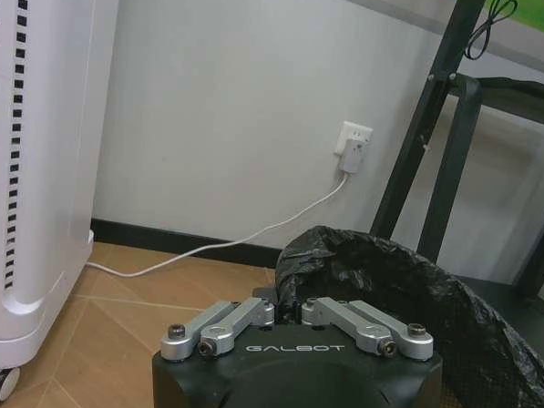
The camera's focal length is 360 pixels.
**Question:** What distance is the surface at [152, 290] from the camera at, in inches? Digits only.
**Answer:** 30

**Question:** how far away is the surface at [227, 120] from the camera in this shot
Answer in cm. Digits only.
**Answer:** 85

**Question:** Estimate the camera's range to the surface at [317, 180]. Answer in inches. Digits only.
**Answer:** 37

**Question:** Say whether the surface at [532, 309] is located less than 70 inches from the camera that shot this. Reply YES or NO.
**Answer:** YES

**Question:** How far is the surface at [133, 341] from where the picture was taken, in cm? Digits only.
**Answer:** 60

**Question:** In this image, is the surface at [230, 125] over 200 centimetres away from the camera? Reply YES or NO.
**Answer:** NO

